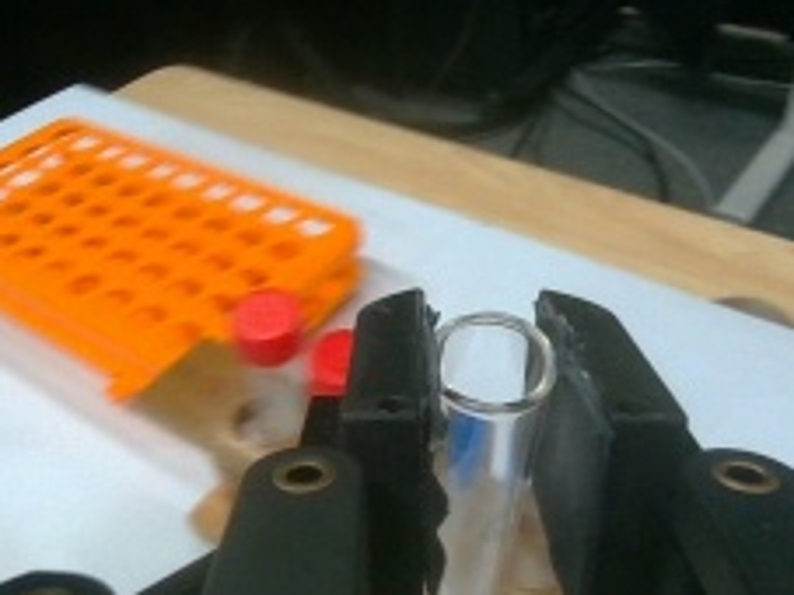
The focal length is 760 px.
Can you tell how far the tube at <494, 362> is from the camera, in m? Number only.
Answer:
0.08
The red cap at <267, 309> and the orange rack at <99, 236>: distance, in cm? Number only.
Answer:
22
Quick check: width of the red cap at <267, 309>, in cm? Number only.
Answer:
2
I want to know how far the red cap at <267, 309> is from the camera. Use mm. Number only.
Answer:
204
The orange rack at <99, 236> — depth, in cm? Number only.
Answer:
38
